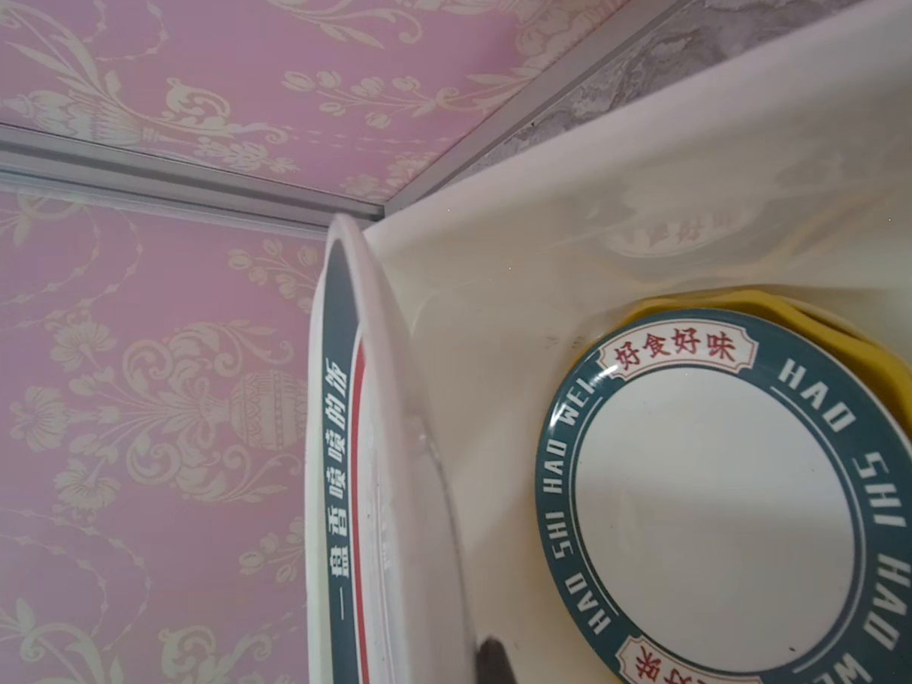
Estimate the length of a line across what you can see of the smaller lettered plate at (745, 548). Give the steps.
Actual size ≈ 17.1 cm
Opposite edges: (593, 648), (890, 415)
Size in the image = √((890 − 593)² + (648 − 415)²) = 377 px
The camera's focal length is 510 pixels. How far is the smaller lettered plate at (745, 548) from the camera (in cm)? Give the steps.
Distance = focal length × actual size / size in the image = 510 × 17.1 / 377 = 23.1 cm
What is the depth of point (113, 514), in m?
0.45
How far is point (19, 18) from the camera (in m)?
0.31
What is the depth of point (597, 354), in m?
0.27
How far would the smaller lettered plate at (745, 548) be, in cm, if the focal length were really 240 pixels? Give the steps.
Distance = focal length × actual size / size in the image = 240 × 17.1 / 377 = 10.9 cm
